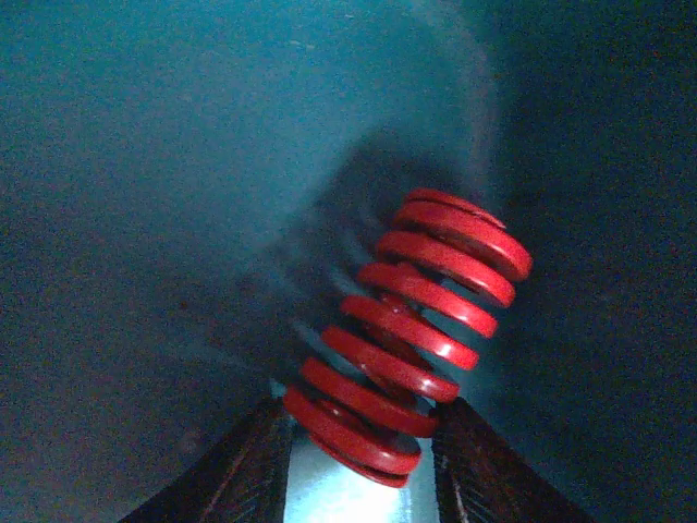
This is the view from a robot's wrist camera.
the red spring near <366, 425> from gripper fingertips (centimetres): 1.1
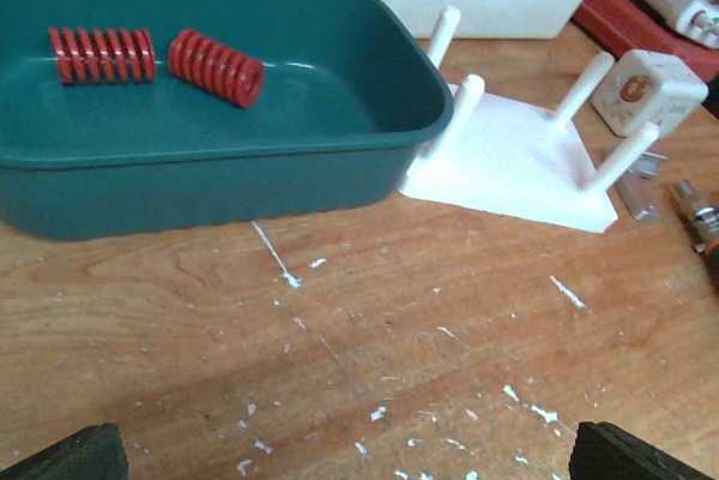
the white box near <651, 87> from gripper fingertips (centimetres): 43.5
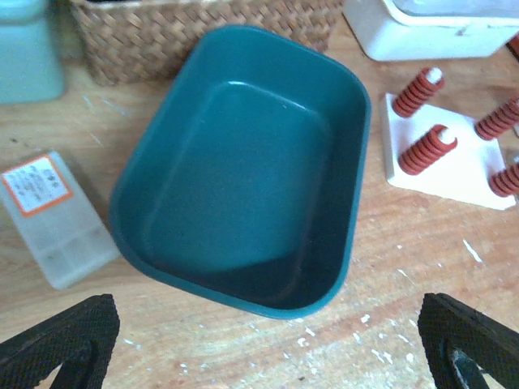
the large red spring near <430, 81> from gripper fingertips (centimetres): 33.3
